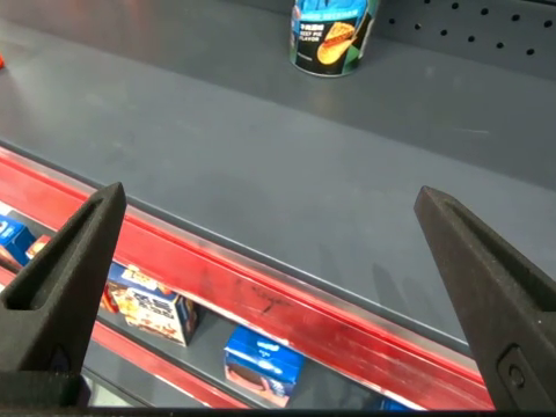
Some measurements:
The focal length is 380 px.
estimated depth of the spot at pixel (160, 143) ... 0.302 m
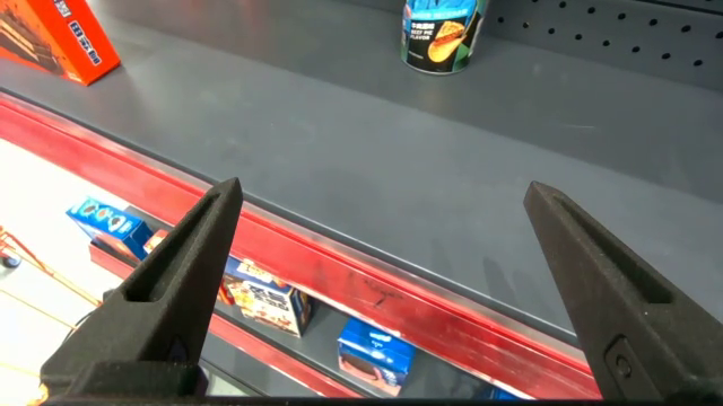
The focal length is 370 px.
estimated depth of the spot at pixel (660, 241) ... 0.238 m
